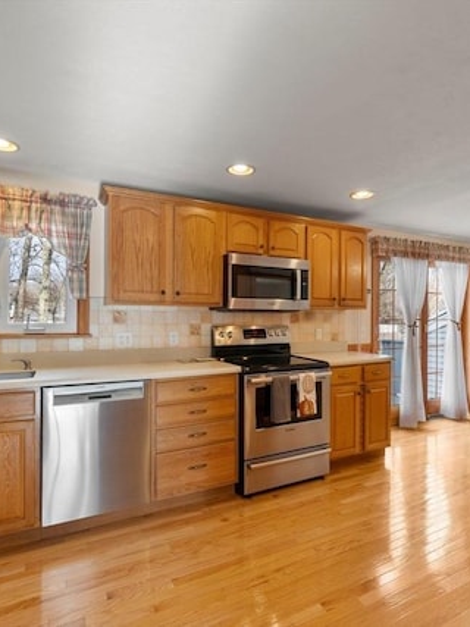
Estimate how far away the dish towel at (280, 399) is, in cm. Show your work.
Opposite edges: (279, 374), (280, 423)
Physical size ≈ 35.7 cm
Size in the image = sqrt((280 - 279)^2 + (423 - 374)^2) = 49 px
Focal length ≈ 390 px
Distance from the camera = focal length * physical size / size in the image = 390 * 35.7 / 49 = 284.1 cm
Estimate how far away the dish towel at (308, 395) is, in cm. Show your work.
Opposite edges: (306, 372), (307, 417)
Physical size ≈ 33.3 cm
Size in the image = sqrt((307 - 306)^2 + (417 - 372)^2) = 45 px
Distance from the camera = focal length * physical size / size in the image = 390 * 33.3 / 45 = 288.6 cm
